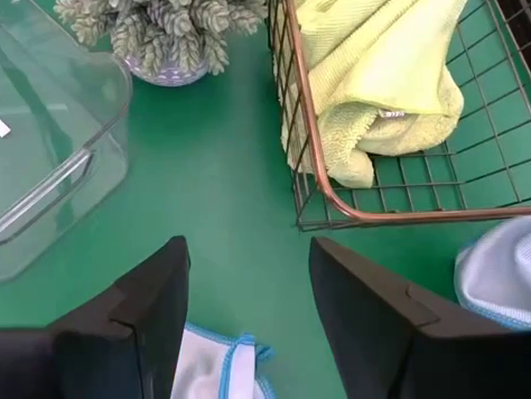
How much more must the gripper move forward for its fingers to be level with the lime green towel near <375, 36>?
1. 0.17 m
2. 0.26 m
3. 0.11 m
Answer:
1. 0.17 m
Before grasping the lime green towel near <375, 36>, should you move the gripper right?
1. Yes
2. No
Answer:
1. Yes
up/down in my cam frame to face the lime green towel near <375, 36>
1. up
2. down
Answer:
1. up
